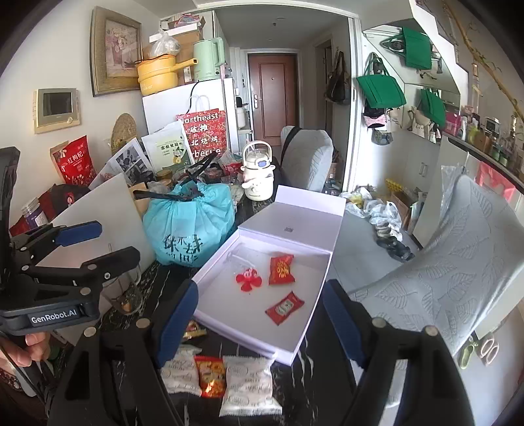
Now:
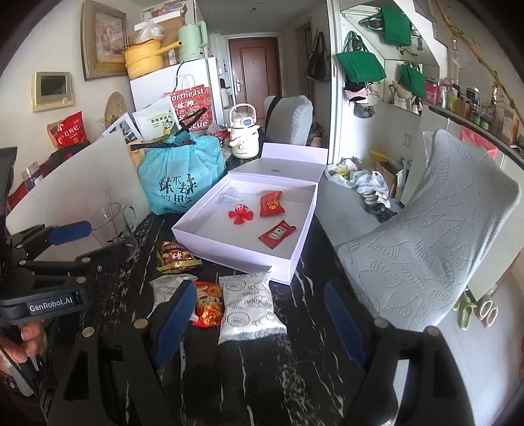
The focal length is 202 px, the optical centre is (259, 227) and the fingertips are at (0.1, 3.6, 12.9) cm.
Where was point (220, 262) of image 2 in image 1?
[225, 335]
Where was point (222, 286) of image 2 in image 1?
[225, 365]
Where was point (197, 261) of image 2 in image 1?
[202, 331]
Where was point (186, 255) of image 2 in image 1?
[191, 325]
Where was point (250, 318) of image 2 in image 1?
[249, 401]
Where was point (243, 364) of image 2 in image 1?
out of view
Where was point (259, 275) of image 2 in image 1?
[262, 361]
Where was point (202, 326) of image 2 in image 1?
[205, 397]
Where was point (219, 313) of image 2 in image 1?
[221, 389]
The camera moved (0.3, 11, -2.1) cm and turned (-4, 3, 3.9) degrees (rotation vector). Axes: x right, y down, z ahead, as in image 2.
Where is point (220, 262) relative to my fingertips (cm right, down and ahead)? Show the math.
Match in image 1: (225, 335)
Lens distortion: too large to triangulate
Estimated depth ≈ 34.3 cm
Right of the camera ≈ -6.8 cm
Down from the camera ≈ 6.2 cm
Offset = (right, down, depth) - fingertips = (-6.8, 6.2, 34.3) - (0.1, 3.6, 12.9) = (-6.9, 2.6, 21.4) cm
Between the fingers? no
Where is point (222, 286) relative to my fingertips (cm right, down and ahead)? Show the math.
Match in image 1: (225, 365)
Lens distortion: too large to triangulate
Estimated depth ≈ 28.2 cm
Right of the camera ≈ -5.4 cm
Down from the camera ≈ 8.6 cm
Offset = (right, down, depth) - fingertips = (-5.4, 8.6, 28.2) - (0.1, 3.6, 12.9) = (-5.5, 5.0, 15.3) cm
Between the fingers? no
